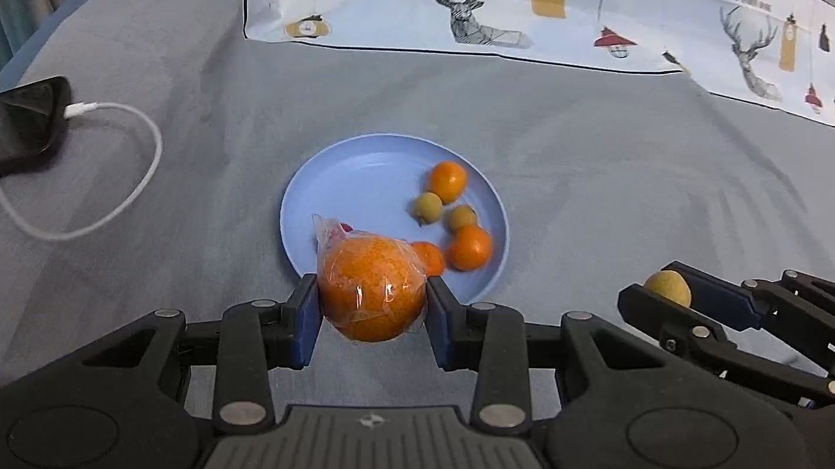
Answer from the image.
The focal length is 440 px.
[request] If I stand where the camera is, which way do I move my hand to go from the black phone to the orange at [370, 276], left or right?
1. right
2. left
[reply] 1.
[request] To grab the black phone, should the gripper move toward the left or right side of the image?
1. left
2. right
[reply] 1.
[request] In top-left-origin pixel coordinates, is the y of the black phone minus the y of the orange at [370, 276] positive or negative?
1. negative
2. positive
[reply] 1.
